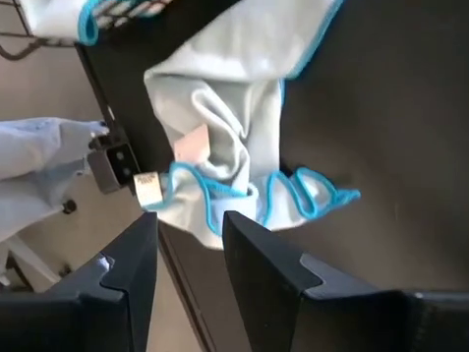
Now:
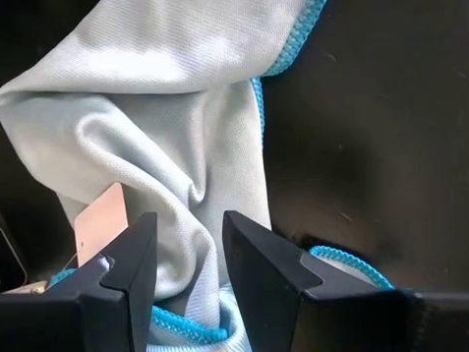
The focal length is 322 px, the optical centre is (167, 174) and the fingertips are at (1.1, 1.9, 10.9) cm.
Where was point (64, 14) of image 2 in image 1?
[179, 31]
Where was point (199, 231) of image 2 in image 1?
[243, 151]
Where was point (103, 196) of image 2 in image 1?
[195, 130]
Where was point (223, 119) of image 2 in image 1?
[262, 98]
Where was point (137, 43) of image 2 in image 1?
[223, 55]
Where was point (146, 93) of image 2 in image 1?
[228, 81]
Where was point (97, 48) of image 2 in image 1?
[203, 55]
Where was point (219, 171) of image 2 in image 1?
[256, 124]
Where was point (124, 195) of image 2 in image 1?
[208, 130]
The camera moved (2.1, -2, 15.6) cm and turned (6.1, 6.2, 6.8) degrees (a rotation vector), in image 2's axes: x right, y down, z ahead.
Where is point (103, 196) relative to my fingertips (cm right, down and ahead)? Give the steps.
Same point in image 1: (195, 130)
Lens distortion: small
With the camera's turn undone = (195, 130) rotated by (-6.1, -6.2, -6.8) degrees = (157, 164)
Disparity in x = 157 - 103 = 54 px
Pixels from centre = 157 - 167 = -10 px
Depth = (focal length * move right - pixels from centre * move ahead) / disparity = (322 * 2.1 - (-10) * 15.6) / 54 = (676.2 - (-156)) / 54 = 832.2 / 54 = 15.4 cm
Right of the camera = (x - centre x) * depth / focal length = (103 - 167) * 15.4 / 322 = -3.1 cm
Down from the camera = (y - centre y) * depth / focal length = (196 - 174) * 15.4 / 322 = 1.1 cm
Offset = (right, down, depth) - fingertips = (-3.1, 1.1, 15.4) - (1.1, 1.9, 10.9) = (-4.2, -0.8, 4.5) cm
Is that point where the fingertips would close? no
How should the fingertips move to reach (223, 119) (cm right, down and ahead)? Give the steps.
Same point in image 1: (262, 98)
Lens distortion: small
With the camera's turn undone = (262, 98) rotated by (-6.1, -6.2, -6.8) degrees = (217, 127)
Disparity in y = 127 - 119 = 8 px, too small to triangulate
Depth by eye ~ 14.5 cm
Right of the camera = (x - centre x) * depth / focal length = (223 - 167) * 14.5 / 322 = 2.5 cm
Down from the camera = (y - centre y) * depth / focal length = (119 - 174) * 14.5 / 322 = -2.5 cm
Offset = (right, down, depth) - fingertips = (2.5, -2.5, 14.5) - (1.1, 1.9, 10.9) = (1.4, -4.4, 3.6) cm
Is that point where the fingertips would close? no
